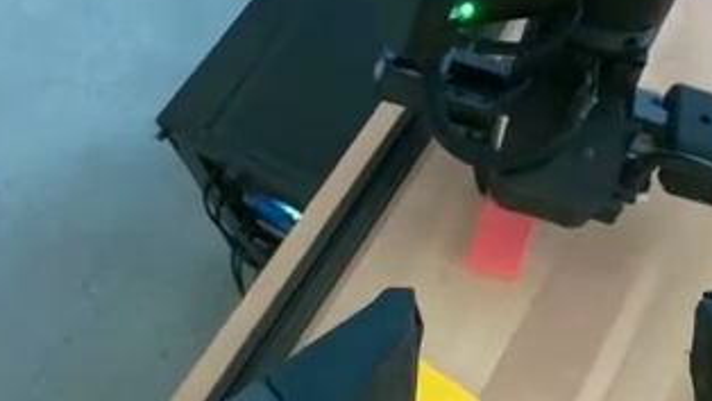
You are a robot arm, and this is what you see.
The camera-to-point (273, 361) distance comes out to 16 inches.
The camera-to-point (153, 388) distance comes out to 47 inches.
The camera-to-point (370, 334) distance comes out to 4 inches.
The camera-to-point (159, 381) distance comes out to 47 inches.
